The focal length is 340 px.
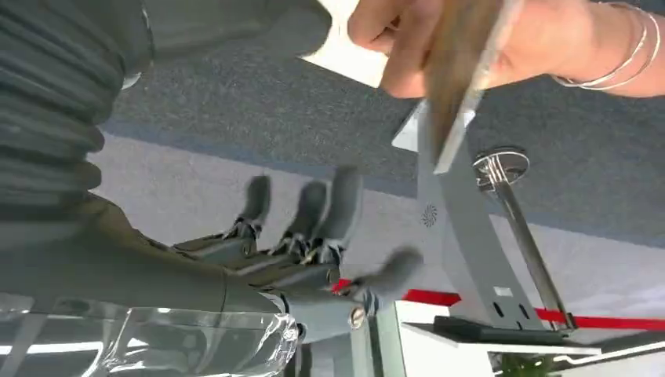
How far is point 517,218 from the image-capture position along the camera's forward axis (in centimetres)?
170.1

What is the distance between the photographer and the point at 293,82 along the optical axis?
1.406 m

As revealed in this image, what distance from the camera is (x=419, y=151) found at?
1.538 meters

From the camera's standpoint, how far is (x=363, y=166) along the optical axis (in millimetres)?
1856

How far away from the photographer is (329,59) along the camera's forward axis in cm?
50.9

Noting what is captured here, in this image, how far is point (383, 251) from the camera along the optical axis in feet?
8.963

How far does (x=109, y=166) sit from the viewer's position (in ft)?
5.494
